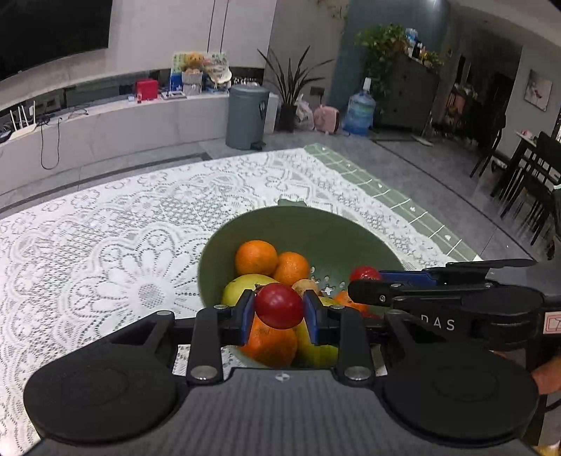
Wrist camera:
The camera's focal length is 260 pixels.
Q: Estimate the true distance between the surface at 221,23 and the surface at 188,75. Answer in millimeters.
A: about 478 millimeters
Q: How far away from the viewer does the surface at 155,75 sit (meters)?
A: about 1.397 meters
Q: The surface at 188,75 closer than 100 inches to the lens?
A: yes
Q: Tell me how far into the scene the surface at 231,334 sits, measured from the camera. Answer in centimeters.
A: about 10.1 centimeters
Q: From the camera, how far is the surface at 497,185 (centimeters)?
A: about 224.8 centimeters
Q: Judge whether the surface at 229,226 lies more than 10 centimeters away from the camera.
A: yes
